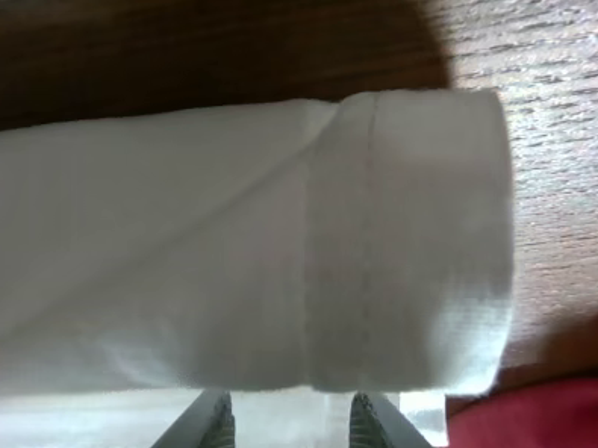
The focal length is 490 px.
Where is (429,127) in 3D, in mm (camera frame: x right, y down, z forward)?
(18, -13, 67)

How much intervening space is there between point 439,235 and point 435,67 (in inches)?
1.08

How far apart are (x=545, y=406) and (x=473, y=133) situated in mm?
127

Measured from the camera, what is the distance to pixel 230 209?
0.233 ft

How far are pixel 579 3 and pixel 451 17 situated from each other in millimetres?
17

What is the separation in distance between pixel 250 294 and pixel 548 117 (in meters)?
0.06

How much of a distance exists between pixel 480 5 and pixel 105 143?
5.8 cm

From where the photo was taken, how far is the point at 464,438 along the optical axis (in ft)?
0.56

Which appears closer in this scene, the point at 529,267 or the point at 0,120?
the point at 0,120

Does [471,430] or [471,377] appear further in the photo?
[471,430]

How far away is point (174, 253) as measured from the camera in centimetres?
7.3

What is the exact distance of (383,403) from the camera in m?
0.08

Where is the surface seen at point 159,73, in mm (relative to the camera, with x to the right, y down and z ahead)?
(-21, -23, 75)

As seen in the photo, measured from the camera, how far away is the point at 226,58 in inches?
2.90

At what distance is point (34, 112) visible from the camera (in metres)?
0.08

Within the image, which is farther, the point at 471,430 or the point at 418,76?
the point at 471,430

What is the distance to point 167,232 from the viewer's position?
0.07 metres

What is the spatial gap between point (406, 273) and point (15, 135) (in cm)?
6.4

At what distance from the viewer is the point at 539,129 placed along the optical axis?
84mm

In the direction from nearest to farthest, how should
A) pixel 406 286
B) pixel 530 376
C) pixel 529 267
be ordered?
pixel 406 286 < pixel 529 267 < pixel 530 376

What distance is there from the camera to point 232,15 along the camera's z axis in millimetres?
69

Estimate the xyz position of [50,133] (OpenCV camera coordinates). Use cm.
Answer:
(-3.9, -1.4, 7.6)

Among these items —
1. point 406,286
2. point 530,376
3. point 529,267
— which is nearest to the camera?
point 406,286
